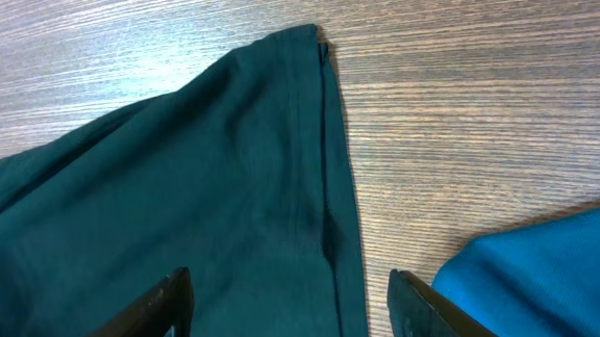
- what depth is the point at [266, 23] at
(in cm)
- 18.9 cm, roughly.
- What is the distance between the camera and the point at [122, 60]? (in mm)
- Around 230 mm.
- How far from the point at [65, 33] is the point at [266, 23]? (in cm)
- Best guess: 16.8 cm.
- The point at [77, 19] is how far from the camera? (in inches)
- 9.5 in or so.
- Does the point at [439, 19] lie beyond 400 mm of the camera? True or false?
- False
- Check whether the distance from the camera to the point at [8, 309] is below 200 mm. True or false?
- False
